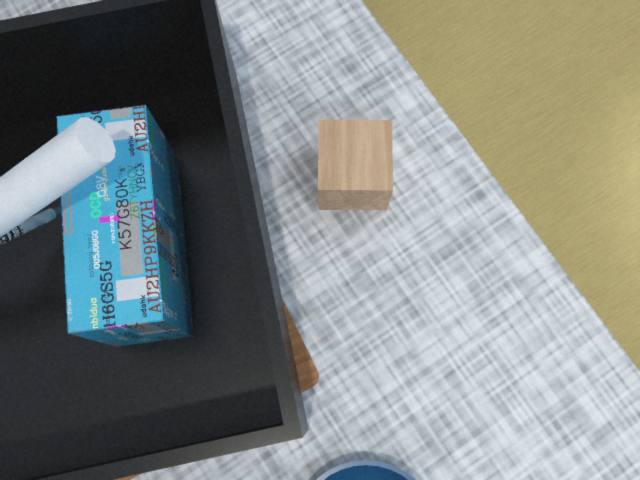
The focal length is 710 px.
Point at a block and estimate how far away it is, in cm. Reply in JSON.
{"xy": [355, 164], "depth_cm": 46.0}
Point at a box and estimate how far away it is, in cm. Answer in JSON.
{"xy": [127, 238], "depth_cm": 40.1}
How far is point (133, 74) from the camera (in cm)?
48.1
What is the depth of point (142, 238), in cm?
40.1
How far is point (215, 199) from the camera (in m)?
0.502
